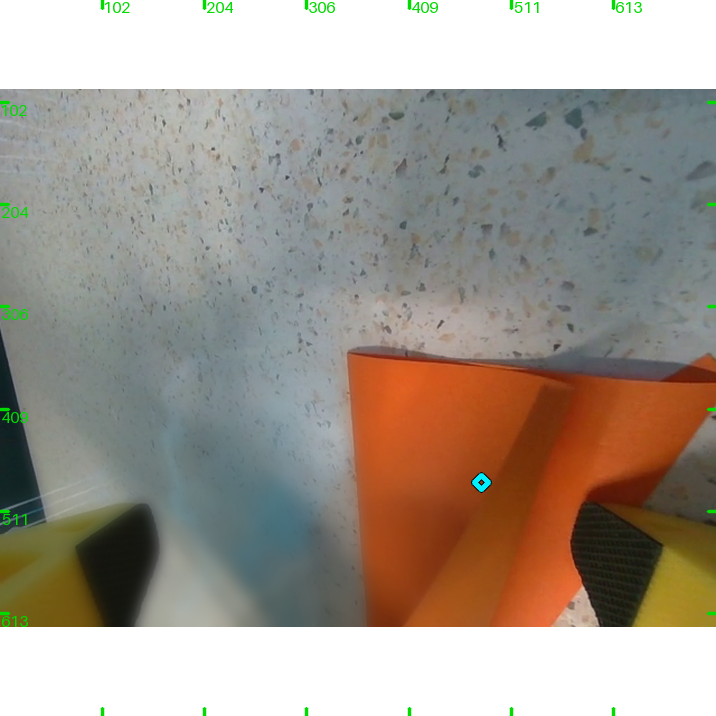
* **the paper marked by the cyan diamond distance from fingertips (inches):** 1.2
